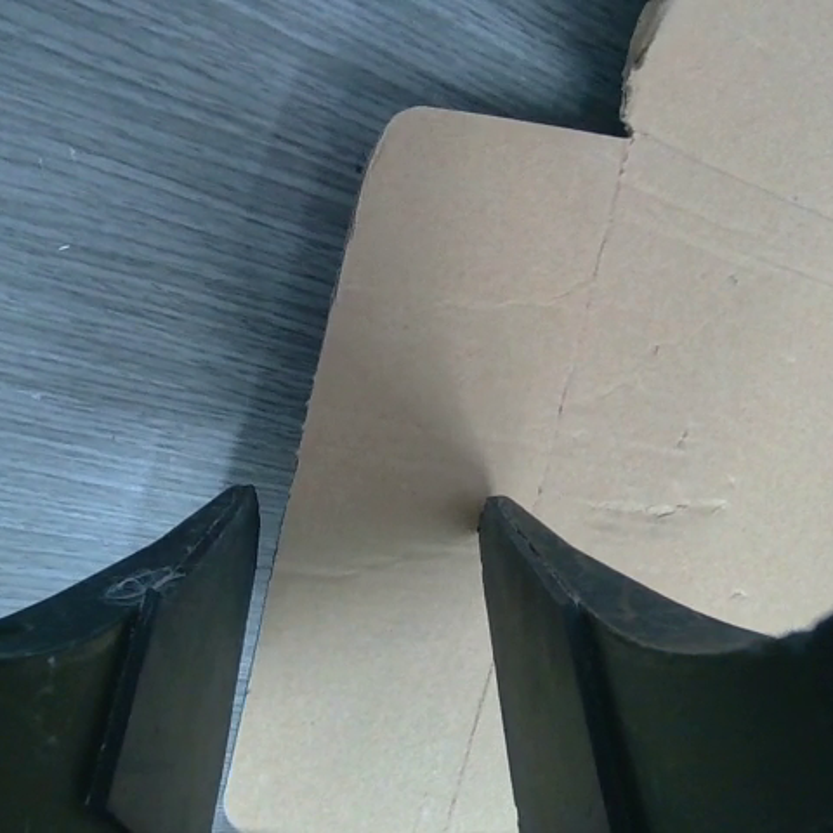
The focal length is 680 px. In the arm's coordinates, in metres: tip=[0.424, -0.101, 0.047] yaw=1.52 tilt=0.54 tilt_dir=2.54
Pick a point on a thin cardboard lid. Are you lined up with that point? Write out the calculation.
Thin cardboard lid: at (651, 337)
Going straight down, the gripper lands at: (361, 492)
Offset right in the image ≈ 0.074 m
Offset up in the image ≈ 0.029 m
Image right, in the arm's axes = (cos(yaw), sin(yaw)) = (cos(1.52), sin(1.52)) = (0.051, 0.999)
Image up, in the arm's axes = (-sin(yaw), cos(yaw)) = (-0.999, 0.051)
Move = offset right · image right + offset up · image up = 0.074 · (0.051, 0.999) + 0.029 · (-0.999, 0.051) = (-0.025, 0.075) m
Goal = tip + move = (0.424, -0.101) + (-0.025, 0.075) = (0.399, -0.026) m
Length of the move = √((-0.025)² + 0.075²) = 0.079 m
Lined up (within 0.02 m)? 0.079 ≥ 0.02, so no
